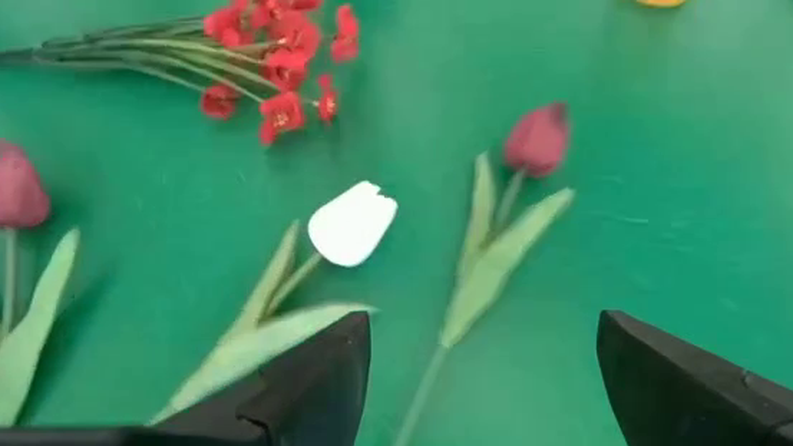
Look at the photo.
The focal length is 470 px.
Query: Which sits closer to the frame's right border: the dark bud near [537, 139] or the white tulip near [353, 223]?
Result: the dark bud
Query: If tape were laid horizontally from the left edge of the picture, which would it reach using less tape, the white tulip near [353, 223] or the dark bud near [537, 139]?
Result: the white tulip
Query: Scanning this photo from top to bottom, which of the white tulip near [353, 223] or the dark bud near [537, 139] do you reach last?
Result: the white tulip
